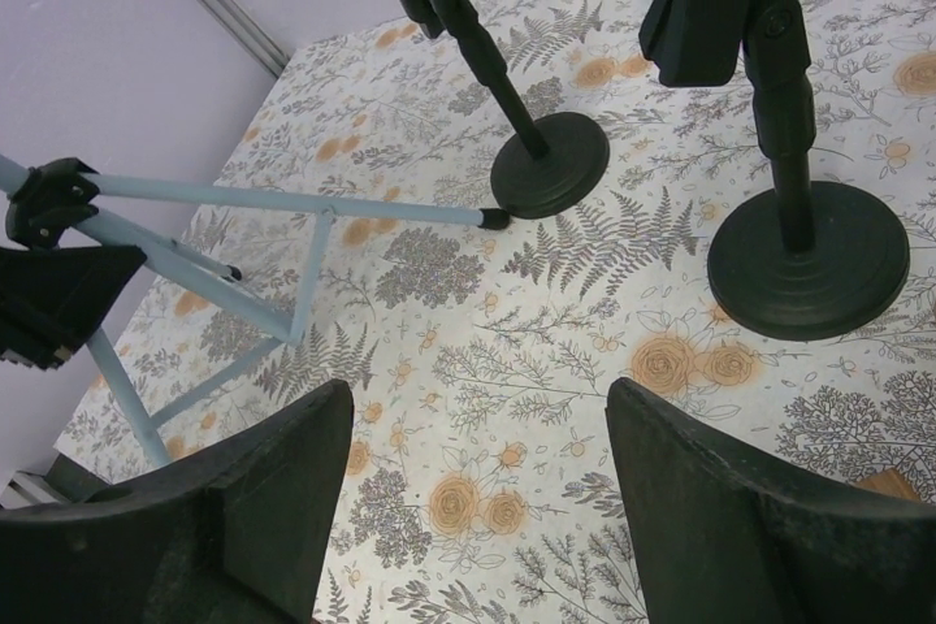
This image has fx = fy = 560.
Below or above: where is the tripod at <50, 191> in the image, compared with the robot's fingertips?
The tripod at <50, 191> appears above the robot's fingertips in the image.

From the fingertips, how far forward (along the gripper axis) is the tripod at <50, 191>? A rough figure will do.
Estimated 20cm.

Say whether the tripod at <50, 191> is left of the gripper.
Yes

